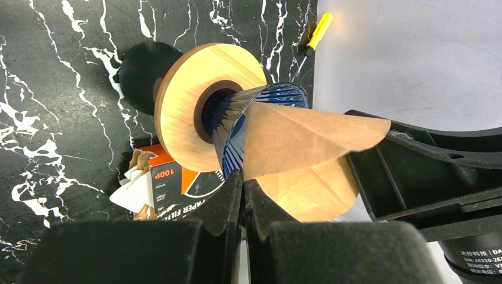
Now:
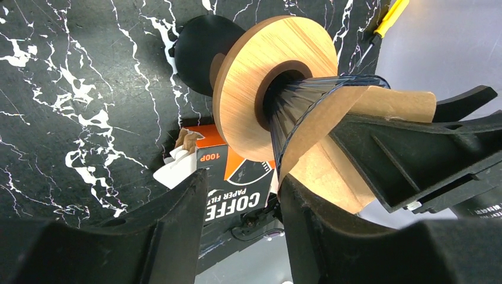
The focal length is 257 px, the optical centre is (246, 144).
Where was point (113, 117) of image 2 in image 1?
[62, 145]
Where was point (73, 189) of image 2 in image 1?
[23, 223]
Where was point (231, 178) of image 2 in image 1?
[188, 192]
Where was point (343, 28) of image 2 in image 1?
[278, 43]
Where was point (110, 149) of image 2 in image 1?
[62, 177]
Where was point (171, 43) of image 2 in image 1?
[115, 70]
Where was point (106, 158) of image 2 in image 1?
[57, 187]
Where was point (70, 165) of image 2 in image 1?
[17, 199]
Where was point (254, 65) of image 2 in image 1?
[188, 87]
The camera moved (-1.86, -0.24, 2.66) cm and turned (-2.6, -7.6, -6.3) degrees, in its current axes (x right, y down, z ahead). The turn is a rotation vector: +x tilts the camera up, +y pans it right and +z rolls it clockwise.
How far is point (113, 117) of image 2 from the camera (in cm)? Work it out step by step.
In image 1: (62, 145)
Lens distortion: small
Without the rotation = (62, 145) rotated by (2.6, 7.6, 6.3) degrees = (110, 117)
Disparity in x = 110 − 113 = -3 px, too small to triangulate
Depth ≈ 28.1 cm
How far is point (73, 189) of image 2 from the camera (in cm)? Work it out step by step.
In image 1: (23, 223)
Lens distortion: small
Without the rotation = (23, 223) rotated by (2.6, 7.6, 6.3) degrees = (73, 183)
Disparity in y = 183 − 189 = -6 px, too small to triangulate
Depth ≈ 29.4 cm
